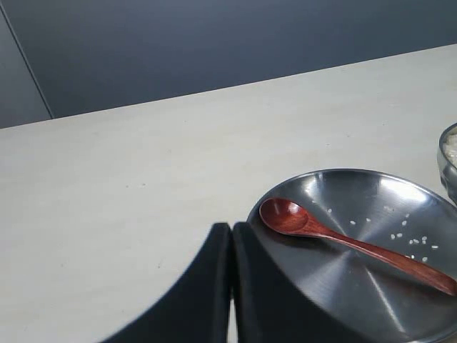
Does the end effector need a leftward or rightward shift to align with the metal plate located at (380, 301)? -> Right
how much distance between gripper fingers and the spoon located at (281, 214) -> ~24.8 centimeters
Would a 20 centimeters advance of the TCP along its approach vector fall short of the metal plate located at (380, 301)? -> No
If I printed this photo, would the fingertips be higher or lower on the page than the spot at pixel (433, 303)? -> Higher
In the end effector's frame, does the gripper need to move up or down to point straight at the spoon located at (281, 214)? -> Down
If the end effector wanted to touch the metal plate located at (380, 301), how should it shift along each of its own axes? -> Right by 11.9 centimeters, down by 13.5 centimeters, forward by 12.2 centimeters
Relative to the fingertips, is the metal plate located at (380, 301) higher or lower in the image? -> Lower
